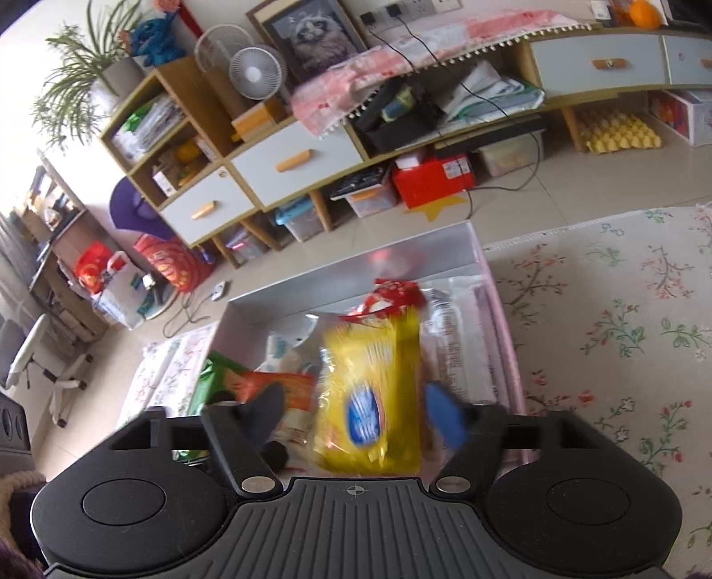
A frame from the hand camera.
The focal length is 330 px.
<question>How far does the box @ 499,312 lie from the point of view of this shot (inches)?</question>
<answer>approx. 7.1in</answer>
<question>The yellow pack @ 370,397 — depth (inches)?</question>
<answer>approx. 6.9in</answer>
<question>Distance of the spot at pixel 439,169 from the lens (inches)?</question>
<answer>approx. 33.6in</answer>
